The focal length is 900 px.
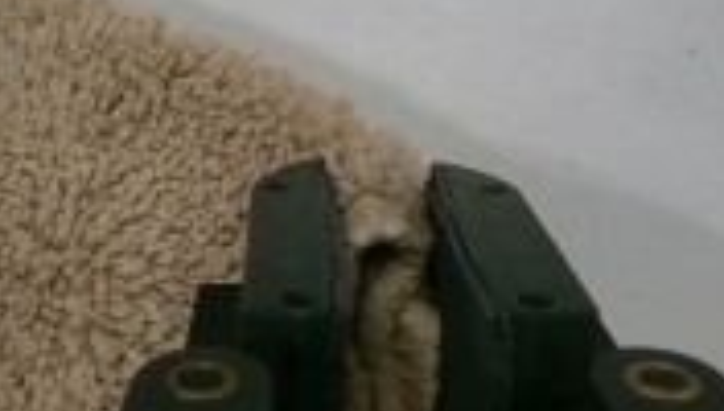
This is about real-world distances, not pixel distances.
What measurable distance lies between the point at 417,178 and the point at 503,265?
0.024 metres

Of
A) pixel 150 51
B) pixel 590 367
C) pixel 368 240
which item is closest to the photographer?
pixel 590 367

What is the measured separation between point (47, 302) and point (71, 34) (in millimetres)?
43

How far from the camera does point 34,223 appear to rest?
10.2cm

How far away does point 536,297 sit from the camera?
73 mm

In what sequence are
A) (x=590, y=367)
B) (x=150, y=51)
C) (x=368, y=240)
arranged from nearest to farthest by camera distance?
(x=590, y=367) < (x=368, y=240) < (x=150, y=51)

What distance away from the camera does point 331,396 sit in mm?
72

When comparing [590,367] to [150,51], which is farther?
[150,51]

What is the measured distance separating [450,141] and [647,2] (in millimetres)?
34

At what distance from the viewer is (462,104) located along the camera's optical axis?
0.127 metres

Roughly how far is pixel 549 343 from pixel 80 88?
2.86 inches

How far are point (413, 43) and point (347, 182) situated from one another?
0.041 m

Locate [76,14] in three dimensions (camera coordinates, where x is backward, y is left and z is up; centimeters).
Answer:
(-12.4, 4.1, 2.7)

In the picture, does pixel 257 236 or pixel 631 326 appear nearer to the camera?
pixel 257 236

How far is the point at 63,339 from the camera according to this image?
0.095 metres

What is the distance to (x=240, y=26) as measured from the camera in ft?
0.465

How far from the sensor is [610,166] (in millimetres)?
118

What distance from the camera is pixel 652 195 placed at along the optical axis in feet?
0.378

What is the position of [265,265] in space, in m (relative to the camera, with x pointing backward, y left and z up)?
(-0.078, 0.009, -0.005)

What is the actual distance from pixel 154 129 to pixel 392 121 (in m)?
0.036

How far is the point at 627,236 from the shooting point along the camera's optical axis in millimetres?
114

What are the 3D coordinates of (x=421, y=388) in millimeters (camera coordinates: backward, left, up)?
(-91, -6, -18)
